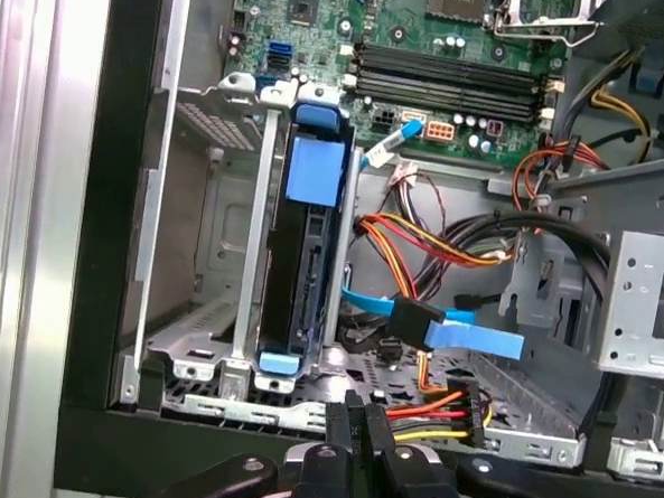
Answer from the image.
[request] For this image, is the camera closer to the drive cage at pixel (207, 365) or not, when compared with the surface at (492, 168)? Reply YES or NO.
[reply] YES.
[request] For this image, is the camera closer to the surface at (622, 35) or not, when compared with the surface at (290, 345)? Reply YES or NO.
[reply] NO.
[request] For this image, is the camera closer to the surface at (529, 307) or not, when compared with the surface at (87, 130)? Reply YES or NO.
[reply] YES.
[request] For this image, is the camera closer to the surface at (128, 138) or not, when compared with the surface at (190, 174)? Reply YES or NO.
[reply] YES.
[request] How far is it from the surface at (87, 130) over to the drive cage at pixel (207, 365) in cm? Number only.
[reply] 25
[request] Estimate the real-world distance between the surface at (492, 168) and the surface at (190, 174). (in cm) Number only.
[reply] 22
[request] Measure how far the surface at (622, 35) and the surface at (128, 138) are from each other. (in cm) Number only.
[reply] 32
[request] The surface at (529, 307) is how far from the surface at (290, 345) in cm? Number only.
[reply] 18
